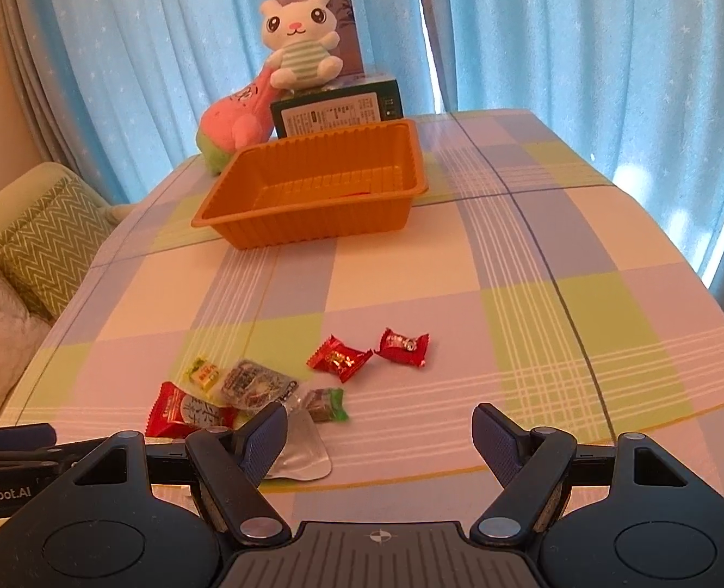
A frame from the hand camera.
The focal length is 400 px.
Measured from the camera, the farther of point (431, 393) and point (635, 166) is point (635, 166).
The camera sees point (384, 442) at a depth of 10 in.
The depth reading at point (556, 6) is 25 in.
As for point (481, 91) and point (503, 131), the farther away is point (481, 91).
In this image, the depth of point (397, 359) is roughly 12 in.
